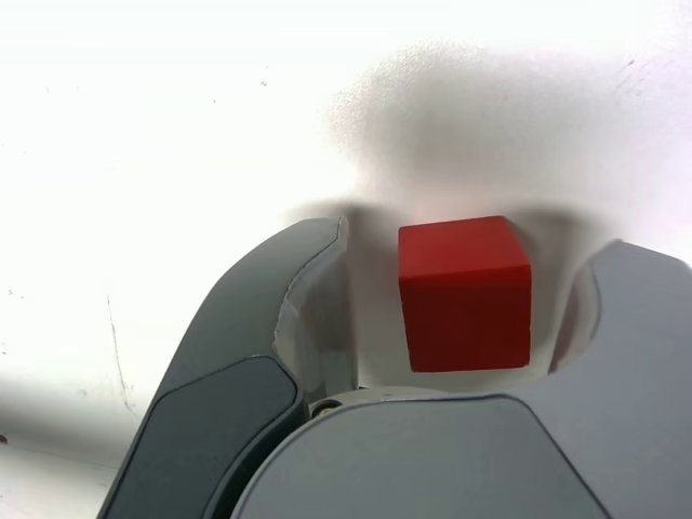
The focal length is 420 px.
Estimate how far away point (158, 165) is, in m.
0.167
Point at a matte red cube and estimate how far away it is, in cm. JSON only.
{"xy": [465, 269], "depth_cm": 12.3}
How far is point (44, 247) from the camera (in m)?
0.191
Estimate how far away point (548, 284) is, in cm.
17.1
